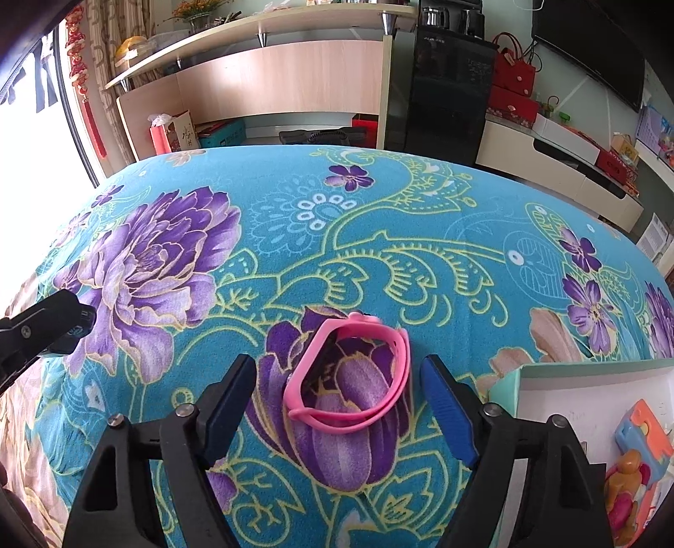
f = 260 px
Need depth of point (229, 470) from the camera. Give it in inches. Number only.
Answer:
3.6
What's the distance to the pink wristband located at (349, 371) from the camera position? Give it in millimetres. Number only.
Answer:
125
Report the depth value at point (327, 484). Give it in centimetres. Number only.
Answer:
9.1
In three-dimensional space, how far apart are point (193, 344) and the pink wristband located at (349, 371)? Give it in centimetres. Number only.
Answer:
8.8
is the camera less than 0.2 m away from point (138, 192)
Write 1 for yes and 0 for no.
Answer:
0
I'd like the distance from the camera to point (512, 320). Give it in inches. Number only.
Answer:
5.3
